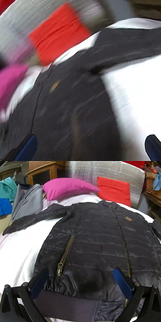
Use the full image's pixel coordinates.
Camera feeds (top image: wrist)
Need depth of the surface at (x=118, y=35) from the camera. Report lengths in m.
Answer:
around 0.34 m
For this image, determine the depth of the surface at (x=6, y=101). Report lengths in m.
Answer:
around 0.72 m
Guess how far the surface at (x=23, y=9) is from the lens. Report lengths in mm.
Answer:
around 878 mm
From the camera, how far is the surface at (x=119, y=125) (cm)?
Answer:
around 20 cm
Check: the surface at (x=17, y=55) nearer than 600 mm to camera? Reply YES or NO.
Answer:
NO
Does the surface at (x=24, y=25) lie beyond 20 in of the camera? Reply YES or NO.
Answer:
YES
